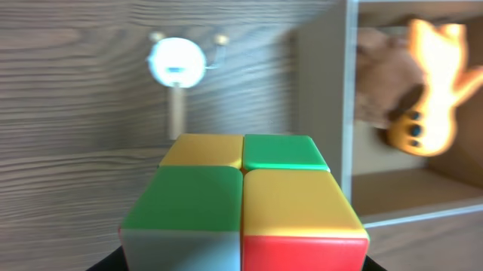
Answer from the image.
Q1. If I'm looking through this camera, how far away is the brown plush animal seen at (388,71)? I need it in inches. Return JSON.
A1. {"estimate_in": 7.2}

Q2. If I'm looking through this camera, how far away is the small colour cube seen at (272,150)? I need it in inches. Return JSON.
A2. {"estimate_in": 3.0}

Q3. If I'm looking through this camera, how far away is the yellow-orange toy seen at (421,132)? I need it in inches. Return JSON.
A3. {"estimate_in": 9.9}

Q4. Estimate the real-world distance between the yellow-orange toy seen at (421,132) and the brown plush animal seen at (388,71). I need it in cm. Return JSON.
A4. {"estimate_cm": 11.2}

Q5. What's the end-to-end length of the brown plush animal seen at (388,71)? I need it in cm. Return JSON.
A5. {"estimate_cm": 7.1}

